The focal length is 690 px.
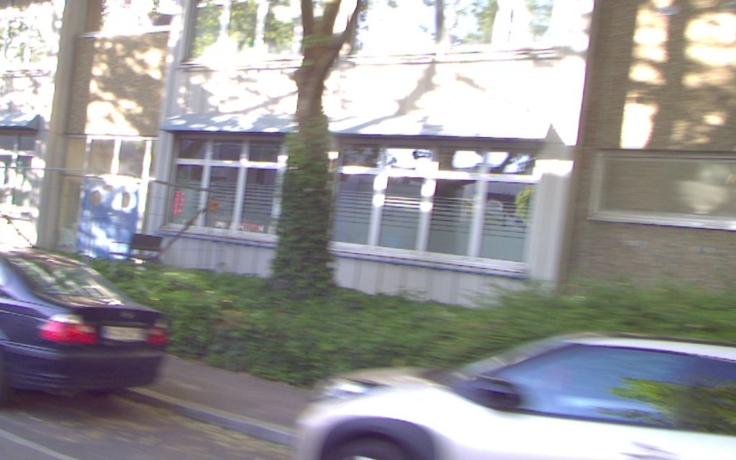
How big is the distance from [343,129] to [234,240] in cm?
338

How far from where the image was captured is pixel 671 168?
13940mm

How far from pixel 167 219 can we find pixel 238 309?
6.96 metres

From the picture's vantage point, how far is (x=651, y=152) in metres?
12.8

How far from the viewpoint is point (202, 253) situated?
15.2m

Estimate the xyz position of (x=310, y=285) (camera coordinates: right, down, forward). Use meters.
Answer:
(-0.86, 0.79, 10.16)

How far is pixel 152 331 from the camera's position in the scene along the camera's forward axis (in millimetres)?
6394

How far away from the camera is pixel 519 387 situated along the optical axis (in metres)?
4.00

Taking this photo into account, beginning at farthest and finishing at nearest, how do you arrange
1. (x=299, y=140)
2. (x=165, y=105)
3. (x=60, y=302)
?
(x=165, y=105) → (x=299, y=140) → (x=60, y=302)

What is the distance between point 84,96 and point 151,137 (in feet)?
8.68

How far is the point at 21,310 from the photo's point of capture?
18.3 feet

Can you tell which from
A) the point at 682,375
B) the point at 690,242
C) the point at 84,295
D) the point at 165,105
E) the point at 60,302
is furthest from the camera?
the point at 165,105

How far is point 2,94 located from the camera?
60.0ft

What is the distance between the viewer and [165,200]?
51.5 feet

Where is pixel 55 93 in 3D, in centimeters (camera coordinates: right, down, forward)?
(-823, -352, 1756)

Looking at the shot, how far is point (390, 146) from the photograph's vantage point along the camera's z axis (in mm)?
14025

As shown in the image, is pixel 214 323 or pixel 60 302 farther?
pixel 214 323

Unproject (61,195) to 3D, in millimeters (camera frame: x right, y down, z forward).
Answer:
(-8278, -928, 17887)

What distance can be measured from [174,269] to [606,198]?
800cm

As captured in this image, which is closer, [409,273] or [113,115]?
[409,273]

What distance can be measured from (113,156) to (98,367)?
50.5 ft

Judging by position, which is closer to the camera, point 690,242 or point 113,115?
point 690,242

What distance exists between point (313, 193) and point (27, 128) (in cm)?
1122
